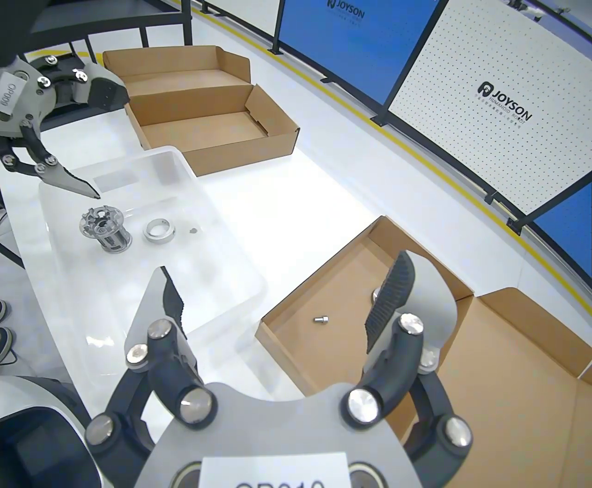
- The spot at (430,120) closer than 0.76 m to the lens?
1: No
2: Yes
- 1
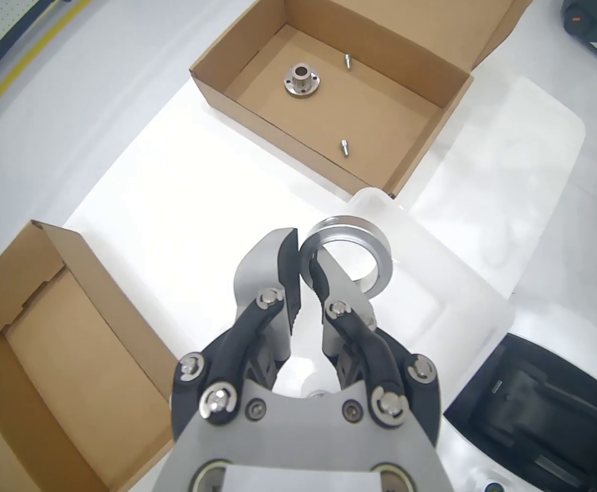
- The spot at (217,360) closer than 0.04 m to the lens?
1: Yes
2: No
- 2
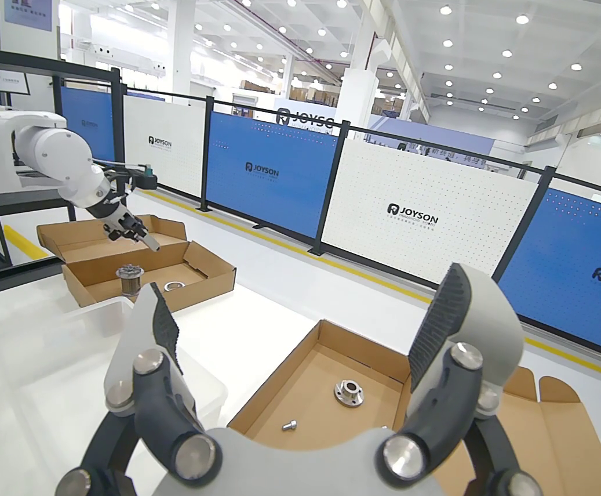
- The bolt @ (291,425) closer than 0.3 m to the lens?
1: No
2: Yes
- 1
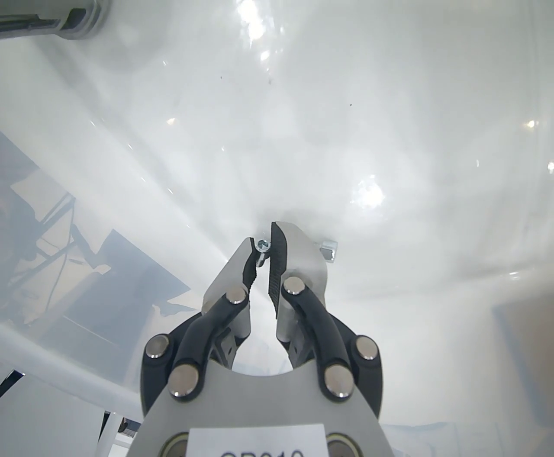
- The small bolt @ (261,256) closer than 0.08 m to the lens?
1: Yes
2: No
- 2
